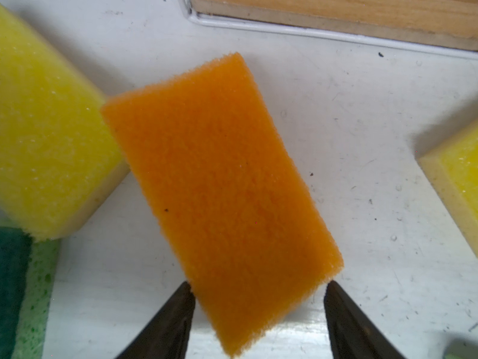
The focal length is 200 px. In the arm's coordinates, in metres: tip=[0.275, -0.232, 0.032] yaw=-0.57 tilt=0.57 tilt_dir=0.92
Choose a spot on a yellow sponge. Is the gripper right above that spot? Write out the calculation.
Yellow sponge: at (49, 166)
Spot straight below the gripper: (256, 291)
Gap right in the picture ≈ -0.102 m
Gap up in the picture ≈ 0.056 m
Picture right, in the arm's axes = (cos(yaw), sin(yaw)) = (cos(-0.57), sin(-0.57)) = (0.842, -0.540)
Picture up, in the arm's axes = (-sin(yaw), cos(yaw)) = (0.540, 0.842)
Move = gap right · picture right + gap up · picture up = -0.102 · (0.842, -0.540) + 0.056 · (0.540, 0.842) = (-0.056, 0.102) m
Target = tip + move = (0.275, -0.232) + (-0.056, 0.102) = (0.219, -0.130) m
Length of the move = √((-0.056)² + 0.102²) = 0.116 m
Lined up (within 0.02 m)? 0.116 ≥ 0.02, so no
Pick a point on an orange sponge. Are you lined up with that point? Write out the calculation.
Orange sponge: at (226, 192)
Spot straight below the gripper: (256, 291)
Gap right in the picture ≈ -0.013 m
Gap up in the picture ≈ 0.043 m
Picture right, in the arm's axes = (cos(yaw), sin(yaw)) = (cos(-0.57), sin(-0.57)) = (0.842, -0.540)
Picture up, in the arm's axes = (-sin(yaw), cos(yaw)) = (0.540, 0.842)
Move = gap right · picture right + gap up · picture up = -0.013 · (0.842, -0.540) + 0.043 · (0.540, 0.842) = (0.012, 0.043) m
Target = tip + move = (0.275, -0.232) + (0.012, 0.043) = (0.287, -0.189) m
Length of the move = √(0.012² + 0.043²) = 0.045 m
Lined up (within 0.02 m)? 0.045 ≥ 0.02, so no
